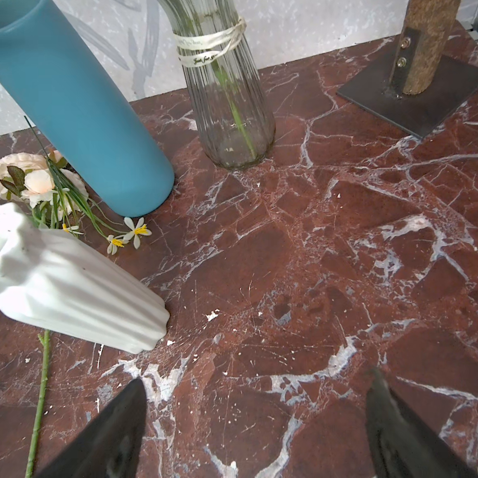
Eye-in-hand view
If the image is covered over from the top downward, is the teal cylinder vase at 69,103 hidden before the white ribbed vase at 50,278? yes
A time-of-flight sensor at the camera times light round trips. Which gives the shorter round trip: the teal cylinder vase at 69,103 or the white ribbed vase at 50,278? the white ribbed vase
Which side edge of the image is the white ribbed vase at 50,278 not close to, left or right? right
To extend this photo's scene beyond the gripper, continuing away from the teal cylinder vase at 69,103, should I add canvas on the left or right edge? right
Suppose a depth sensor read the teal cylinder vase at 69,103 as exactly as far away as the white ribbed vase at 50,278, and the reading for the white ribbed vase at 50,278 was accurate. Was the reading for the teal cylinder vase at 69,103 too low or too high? too low
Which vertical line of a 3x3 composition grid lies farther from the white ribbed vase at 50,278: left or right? right
